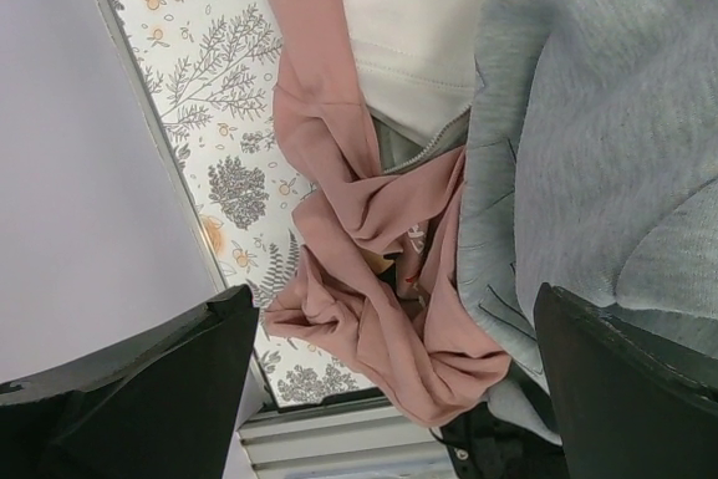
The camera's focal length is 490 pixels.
> Lateral offset, tool tip to the pink cloth at pixel [362, 234]? Give it in centimeters.
2.2 cm to the left
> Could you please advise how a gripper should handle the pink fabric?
Pinch a raised fold gently and lift it slowly, so that it doesn't snag or drag the nearby fabrics along.
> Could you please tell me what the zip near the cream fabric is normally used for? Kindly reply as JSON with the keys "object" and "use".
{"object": "zip", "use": "fastening and unfastening two edges of fabric"}
> how far forward must the claw go to be level with the pink cloth at pixel [362, 234]
Give it in centimeters.
11.3 cm
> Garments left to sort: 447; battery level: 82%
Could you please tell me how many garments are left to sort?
There are 447 garments left to sort.
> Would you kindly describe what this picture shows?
Two dark gripper fingers reach over a rumpled pile of pink, cream and grey-blue fabrics, lying partly on a white surface printed with plants and orange fruit or flowers.
